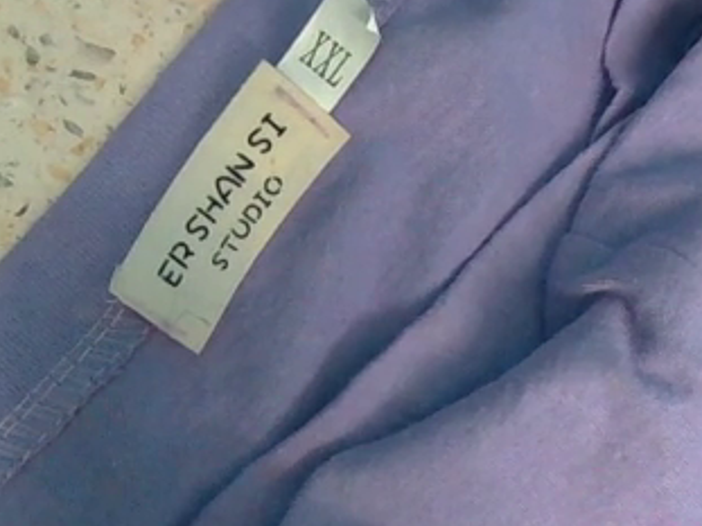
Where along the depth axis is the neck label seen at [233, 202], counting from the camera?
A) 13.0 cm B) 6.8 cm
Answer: A)
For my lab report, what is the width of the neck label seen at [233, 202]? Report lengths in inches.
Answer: 0.7 in
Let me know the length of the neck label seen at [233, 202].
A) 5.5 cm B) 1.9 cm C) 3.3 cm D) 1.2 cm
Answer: A)
